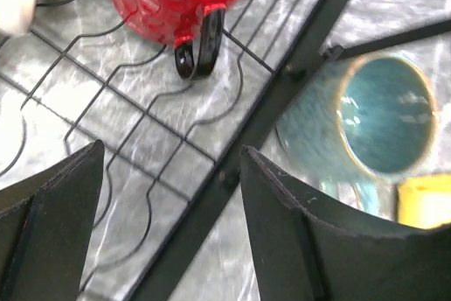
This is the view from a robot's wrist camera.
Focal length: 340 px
Comparing distances from the fingertips to the yellow cloth at <432, 200> and to the teal mug at <359, 127>, the shorter one belongs to the teal mug.
Distance from the claw tips to the dish rack at <79, 80> is estimated at 13 centimetres.
